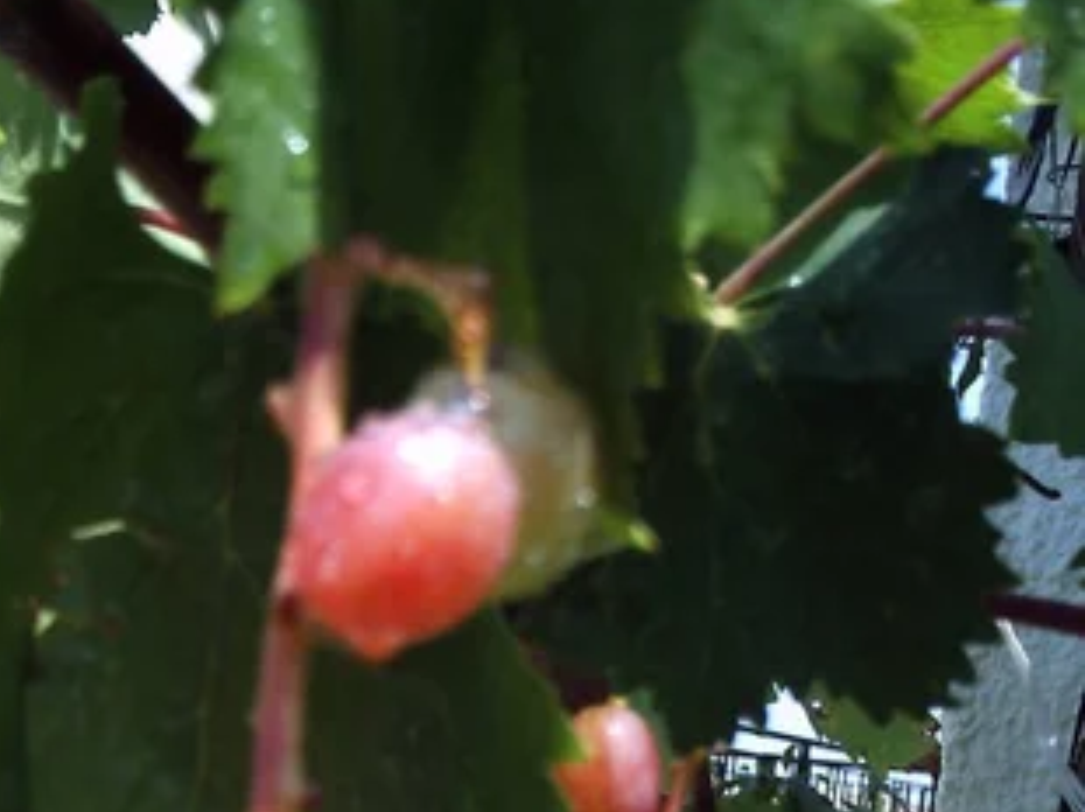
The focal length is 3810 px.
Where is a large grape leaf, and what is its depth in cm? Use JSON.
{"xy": [176, 687], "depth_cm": 41.2}
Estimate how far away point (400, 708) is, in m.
0.410
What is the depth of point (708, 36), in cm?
35.1
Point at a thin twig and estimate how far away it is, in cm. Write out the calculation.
Position in the image: (859, 180)
Edges: (715, 299), (1023, 43)
Size in pixels = √((1023 - 715)² + (299 - 43)²) = 400 px
Real size ≈ 4.9 cm
Distance = focal length × real size / size in pixels = 3810 × 4.9 / 400 = 46.7 cm
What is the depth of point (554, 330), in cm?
35.5
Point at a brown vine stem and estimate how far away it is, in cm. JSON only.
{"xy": [285, 719], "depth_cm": 29.5}
